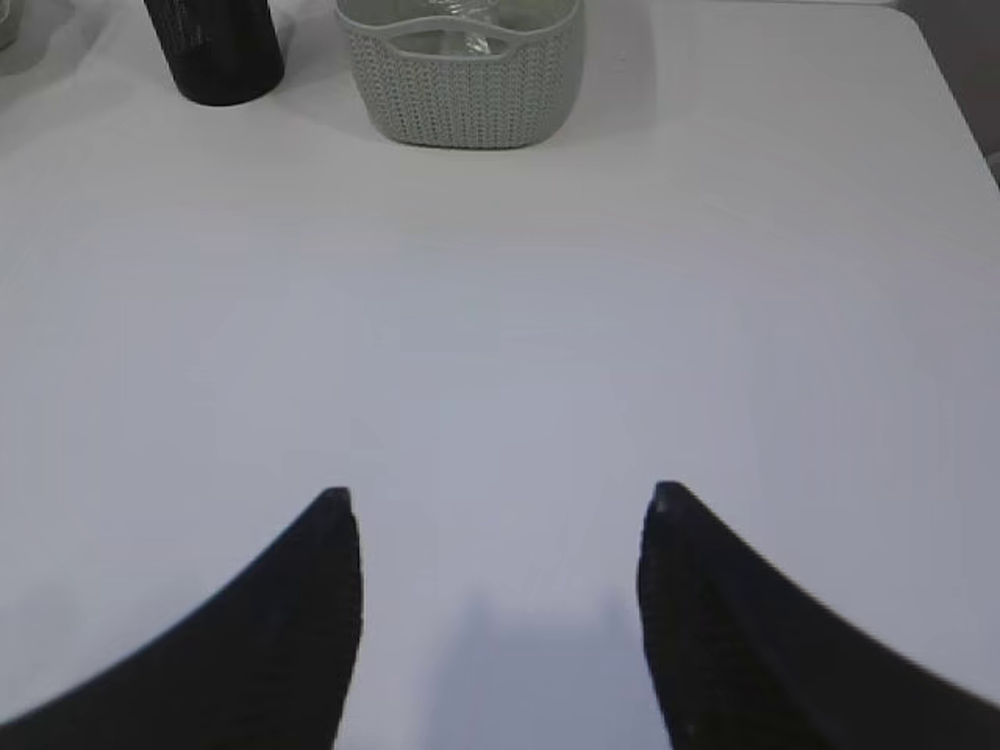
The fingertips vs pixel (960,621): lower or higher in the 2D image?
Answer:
Higher
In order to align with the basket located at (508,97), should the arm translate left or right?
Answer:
Right
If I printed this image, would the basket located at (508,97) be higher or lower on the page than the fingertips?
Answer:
Higher
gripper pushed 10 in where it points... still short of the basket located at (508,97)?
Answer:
Yes
